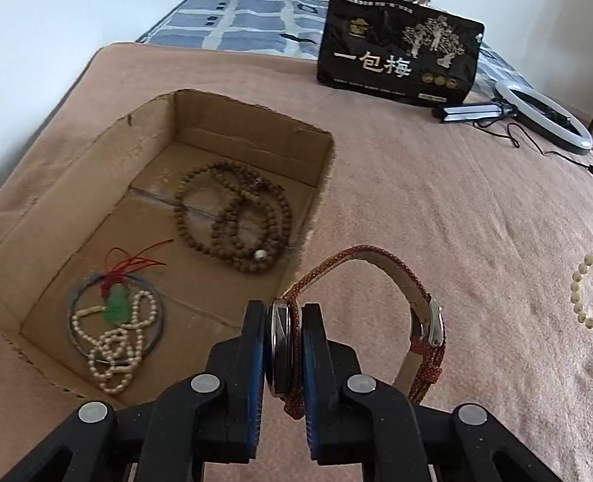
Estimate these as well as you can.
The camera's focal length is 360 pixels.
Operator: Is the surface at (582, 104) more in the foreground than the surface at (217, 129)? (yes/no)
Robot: No
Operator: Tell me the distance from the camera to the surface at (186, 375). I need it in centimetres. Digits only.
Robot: 20.9
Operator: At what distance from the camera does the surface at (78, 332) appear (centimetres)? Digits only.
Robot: 20.6
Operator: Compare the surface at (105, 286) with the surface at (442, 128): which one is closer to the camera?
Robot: surface at (105, 286)
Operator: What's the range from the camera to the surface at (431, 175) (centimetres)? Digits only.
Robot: 39.1
